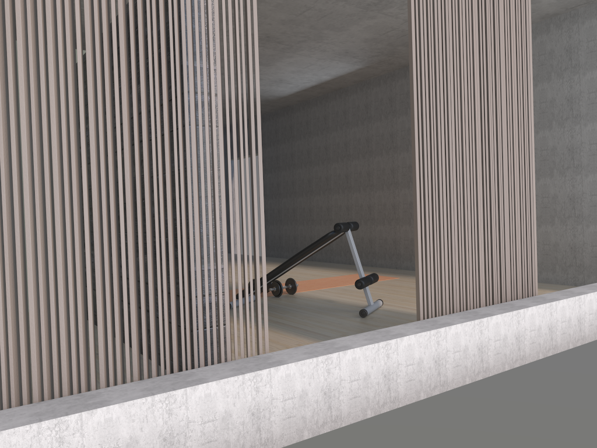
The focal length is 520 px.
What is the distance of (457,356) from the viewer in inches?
100

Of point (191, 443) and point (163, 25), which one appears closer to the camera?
point (191, 443)

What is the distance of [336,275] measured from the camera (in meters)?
6.80

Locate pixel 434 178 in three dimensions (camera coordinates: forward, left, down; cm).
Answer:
(277, -72, -24)

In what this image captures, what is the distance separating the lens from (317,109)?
340 inches

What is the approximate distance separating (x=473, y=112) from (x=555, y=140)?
2.92 metres

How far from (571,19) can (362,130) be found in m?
3.19

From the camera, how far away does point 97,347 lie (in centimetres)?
339

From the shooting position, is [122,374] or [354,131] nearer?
[122,374]

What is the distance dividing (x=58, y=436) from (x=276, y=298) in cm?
365

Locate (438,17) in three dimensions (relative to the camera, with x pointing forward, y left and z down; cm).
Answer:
(280, -76, -112)

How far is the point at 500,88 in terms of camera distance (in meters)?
3.13

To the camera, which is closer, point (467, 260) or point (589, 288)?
point (467, 260)

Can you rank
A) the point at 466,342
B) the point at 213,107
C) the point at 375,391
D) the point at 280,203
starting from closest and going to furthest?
the point at 213,107 → the point at 375,391 → the point at 466,342 → the point at 280,203

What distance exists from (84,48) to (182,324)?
493 centimetres

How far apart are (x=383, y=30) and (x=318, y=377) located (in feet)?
14.7

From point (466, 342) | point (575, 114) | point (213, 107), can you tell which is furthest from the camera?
point (575, 114)

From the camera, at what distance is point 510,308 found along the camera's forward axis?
114 inches

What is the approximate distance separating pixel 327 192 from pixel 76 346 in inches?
273

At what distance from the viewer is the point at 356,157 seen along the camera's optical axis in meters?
7.89

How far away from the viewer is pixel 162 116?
8.99ft

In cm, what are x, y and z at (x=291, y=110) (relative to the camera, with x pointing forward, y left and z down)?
(926, 12, -203)

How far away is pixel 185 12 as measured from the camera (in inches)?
98.6
